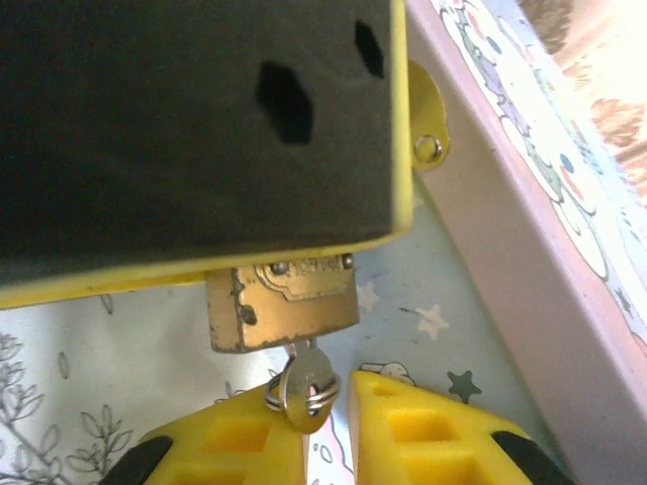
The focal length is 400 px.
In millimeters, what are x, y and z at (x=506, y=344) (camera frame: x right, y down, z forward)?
(31, 18, 68)

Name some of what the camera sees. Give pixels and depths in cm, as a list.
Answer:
- brass padlock [283, 303]: 6.0 cm
- pale blue tin box [426, 293]: 7.9 cm
- small silver key [307, 388]: 6.7 cm

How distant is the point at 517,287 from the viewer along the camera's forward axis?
2.59 inches

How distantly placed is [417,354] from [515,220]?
3.4cm

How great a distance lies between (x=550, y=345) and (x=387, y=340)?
3.3cm

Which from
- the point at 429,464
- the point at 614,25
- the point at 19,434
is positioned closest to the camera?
the point at 429,464

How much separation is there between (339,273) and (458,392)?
1.37 inches

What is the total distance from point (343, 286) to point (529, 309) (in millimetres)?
31

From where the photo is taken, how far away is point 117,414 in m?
0.090

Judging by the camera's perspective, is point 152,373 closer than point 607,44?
Yes

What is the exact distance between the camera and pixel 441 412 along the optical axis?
0.231 feet

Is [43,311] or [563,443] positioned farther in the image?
[43,311]

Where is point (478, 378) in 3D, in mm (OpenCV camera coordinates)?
(29, 26, 74)

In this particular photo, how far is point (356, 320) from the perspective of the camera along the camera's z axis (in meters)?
0.072

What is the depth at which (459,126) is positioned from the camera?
0.224 feet

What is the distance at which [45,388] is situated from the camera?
0.085 metres

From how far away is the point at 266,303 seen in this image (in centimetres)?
5.8

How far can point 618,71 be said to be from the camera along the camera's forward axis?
427mm
